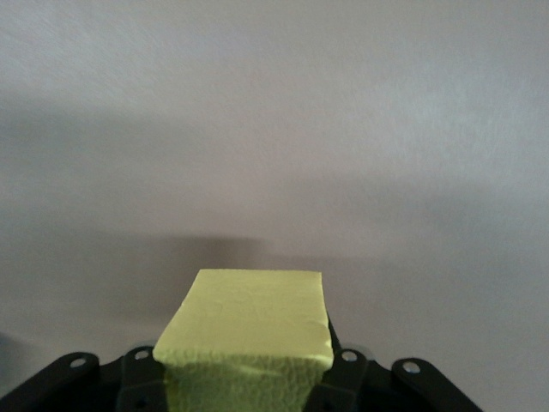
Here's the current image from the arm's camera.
Check whether the distance from the camera to pixel (196, 106) exceeds 10 inches.
=> No.
Let me know whether pixel (58, 63) is farther from the camera than 3.2 inches.
=> Yes.
Check which of pixel (202, 294) and pixel (33, 118) is farther from the camera.
=> Pixel (33, 118) is more distant.
From the camera, how far is pixel (81, 148)?
=> Approximately 8 inches.
Say the depth of pixel (13, 142).
=> Roughly 8 inches from the viewpoint.
What's the depth of pixel (109, 207) in this frame?
=> 9 inches.
